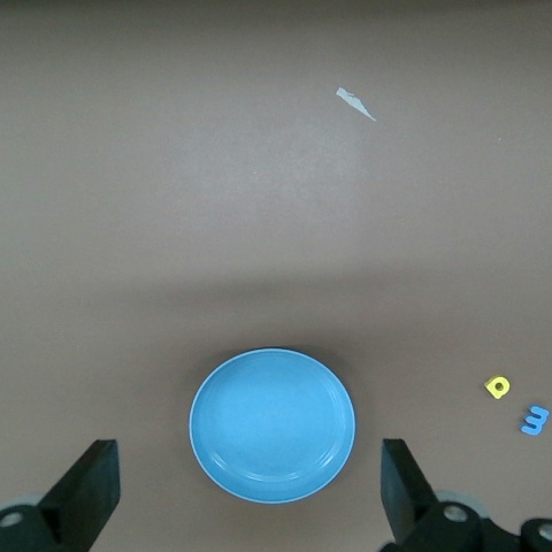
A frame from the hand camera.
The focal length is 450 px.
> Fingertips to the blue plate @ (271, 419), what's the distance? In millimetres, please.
Roughly 400 millimetres.
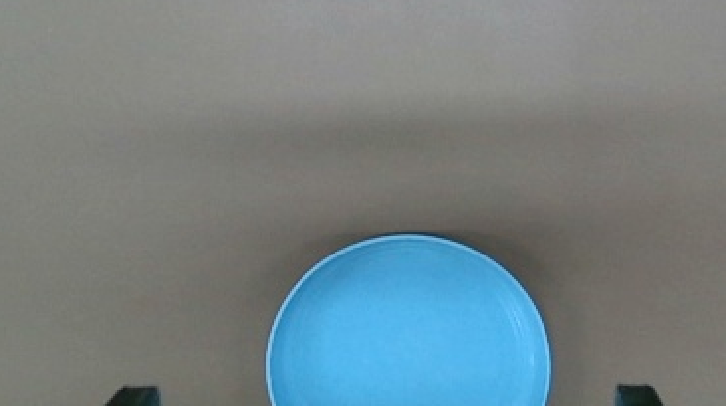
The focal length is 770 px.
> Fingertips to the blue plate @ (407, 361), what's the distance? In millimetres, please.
Roughly 405 millimetres.
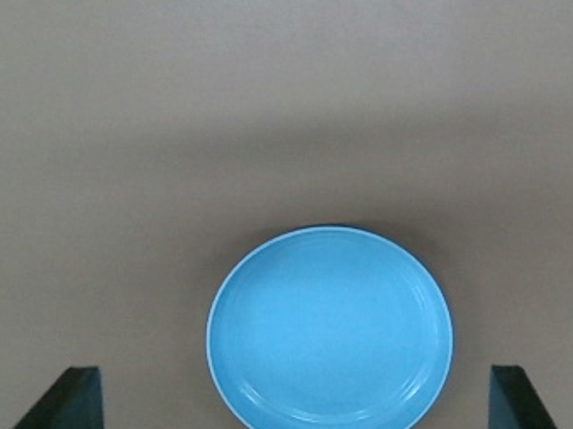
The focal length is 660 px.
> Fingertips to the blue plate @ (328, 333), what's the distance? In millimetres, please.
Roughly 395 millimetres.
